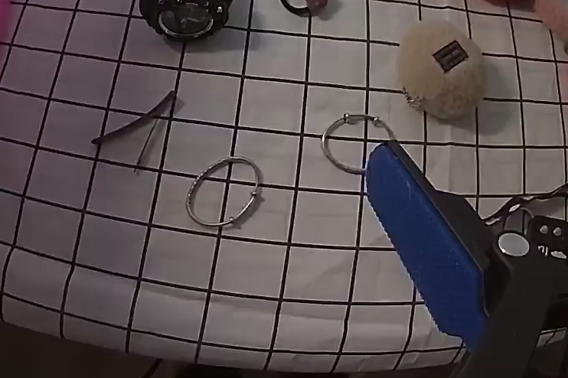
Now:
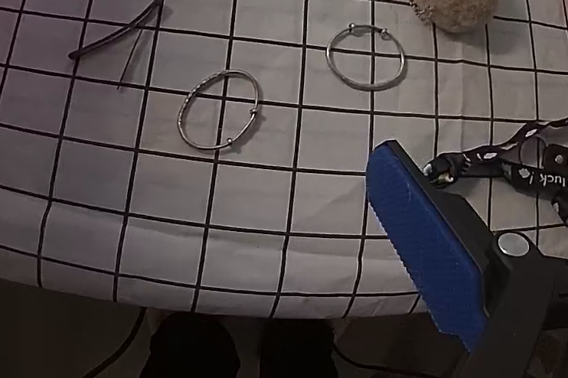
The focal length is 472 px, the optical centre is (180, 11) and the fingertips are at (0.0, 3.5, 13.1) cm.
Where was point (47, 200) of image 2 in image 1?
[70, 265]
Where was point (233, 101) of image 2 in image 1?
[236, 184]
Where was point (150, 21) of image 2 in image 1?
[164, 112]
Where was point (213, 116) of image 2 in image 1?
[218, 197]
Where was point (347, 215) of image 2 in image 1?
[336, 284]
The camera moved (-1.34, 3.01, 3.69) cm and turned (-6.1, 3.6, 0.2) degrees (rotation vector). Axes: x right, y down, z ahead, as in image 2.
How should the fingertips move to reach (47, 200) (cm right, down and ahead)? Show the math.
In image 1: (70, 265)
Lens distortion: too large to triangulate
Estimated depth ≈ 25.9 cm
Right of the camera ≈ -8.0 cm
Down from the camera ≈ 11.4 cm
From the fingertips = (right, down, depth) − fingertips = (-8.0, 11.4, 25.9) − (0.0, 3.5, 13.1) = (-8.0, 7.9, 12.8) cm
If I closed now, would that point be between the fingertips? no
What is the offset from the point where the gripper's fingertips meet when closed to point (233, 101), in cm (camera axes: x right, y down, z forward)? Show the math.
In image 1: (236, 184)
Lens distortion: too large to triangulate
Estimated depth ≈ 28.2 cm
Right of the camera = (x − centre x) × depth / focal length = (233 − 180) × 28.2 / 472 = 3.2 cm
Down from the camera = (y − centre y) × depth / focal length = (101 − 11) × 28.2 / 472 = 5.4 cm
From the fingertips = (right, down, depth) − fingertips = (3.2, 5.4, 28.2) − (0.0, 3.5, 13.1) = (3.2, 1.9, 15.1) cm
If I closed now, would that point be between the fingertips? no
